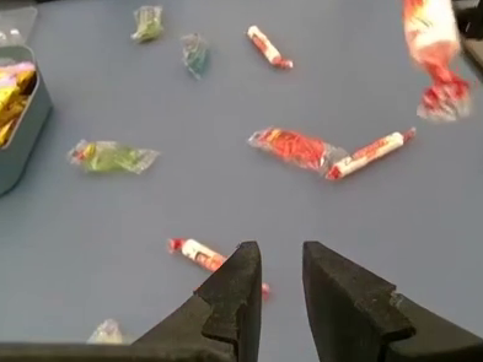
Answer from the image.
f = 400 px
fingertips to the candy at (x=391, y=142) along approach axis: 222 millimetres
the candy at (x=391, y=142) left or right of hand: Right
